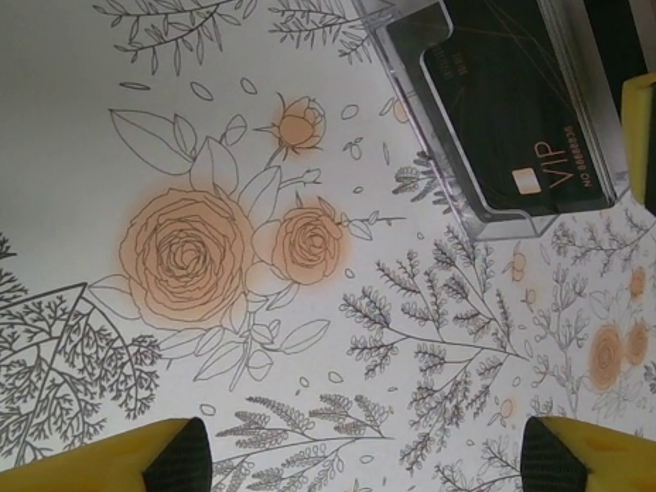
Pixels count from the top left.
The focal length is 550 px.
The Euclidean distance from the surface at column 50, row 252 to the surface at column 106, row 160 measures 2.7 centimeters.
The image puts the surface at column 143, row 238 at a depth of 15.4 centimeters.
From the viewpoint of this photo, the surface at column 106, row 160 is 14.7 centimeters away.
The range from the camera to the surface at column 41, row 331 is 14.0 centimeters.
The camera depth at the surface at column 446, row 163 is 22.4 centimeters.
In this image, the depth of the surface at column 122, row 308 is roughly 15.1 centimeters.
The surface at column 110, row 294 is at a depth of 14.9 centimeters.
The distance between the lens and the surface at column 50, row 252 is 14.0 centimeters.
